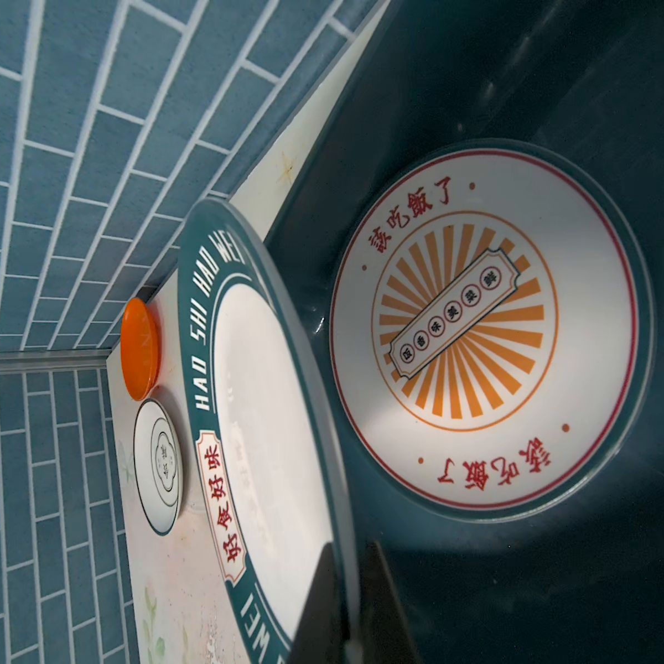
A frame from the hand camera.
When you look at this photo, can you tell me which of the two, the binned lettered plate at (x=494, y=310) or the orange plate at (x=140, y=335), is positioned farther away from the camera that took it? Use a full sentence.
Of the binned lettered plate at (x=494, y=310) and the orange plate at (x=140, y=335), the camera is farther from the orange plate.
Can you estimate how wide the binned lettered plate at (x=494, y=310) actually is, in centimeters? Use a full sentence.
Width-wise, the binned lettered plate at (x=494, y=310) comes in at 17.5 cm.
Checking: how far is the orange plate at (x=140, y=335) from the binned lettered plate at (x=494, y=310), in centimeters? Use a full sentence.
A string stretched from the orange plate at (x=140, y=335) to the binned lettered plate at (x=494, y=310) would measure 57.9 cm.
